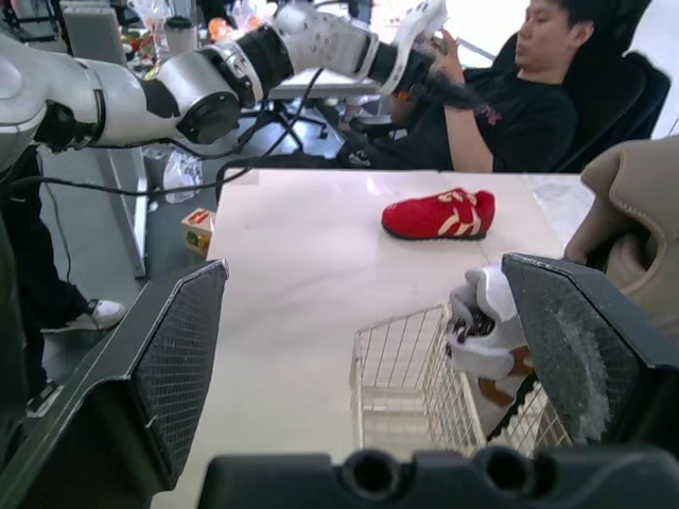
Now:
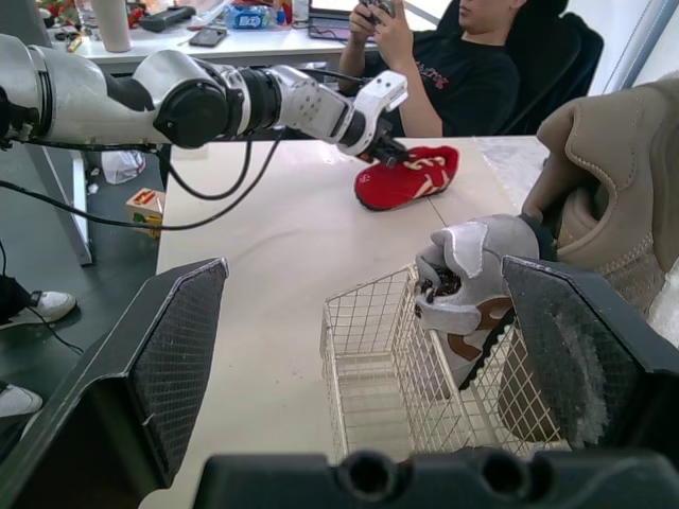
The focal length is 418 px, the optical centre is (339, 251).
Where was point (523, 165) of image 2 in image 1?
[576, 205]
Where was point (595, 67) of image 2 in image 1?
[661, 107]
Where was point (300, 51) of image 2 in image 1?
[356, 85]
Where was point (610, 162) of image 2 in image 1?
[659, 210]
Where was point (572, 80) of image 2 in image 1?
[634, 119]
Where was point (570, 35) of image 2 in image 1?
[633, 74]
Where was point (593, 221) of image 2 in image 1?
[642, 270]
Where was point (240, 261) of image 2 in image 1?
[279, 285]
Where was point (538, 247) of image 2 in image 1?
hidden
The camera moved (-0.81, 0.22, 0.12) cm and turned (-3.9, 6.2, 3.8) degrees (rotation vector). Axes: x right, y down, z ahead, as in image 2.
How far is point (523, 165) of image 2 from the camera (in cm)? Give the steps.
Same point in image 1: (576, 205)
Lens distortion: small
Corrected for the turn = (576, 205) rotated by (3.9, -6.2, -3.8) degrees = (517, 166)
Shift in x = 517 - 523 = -6 px, too small to triangulate
Estimated depth ≈ 73.3 cm
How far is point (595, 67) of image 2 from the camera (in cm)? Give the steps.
Same point in image 1: (661, 107)
Lens distortion: small
Corrected for the turn = (661, 107) rotated by (3.9, -6.2, -3.8) degrees = (591, 67)
Shift in x = 591 - 595 = -4 px, too small to triangulate
Estimated depth ≈ 100.2 cm
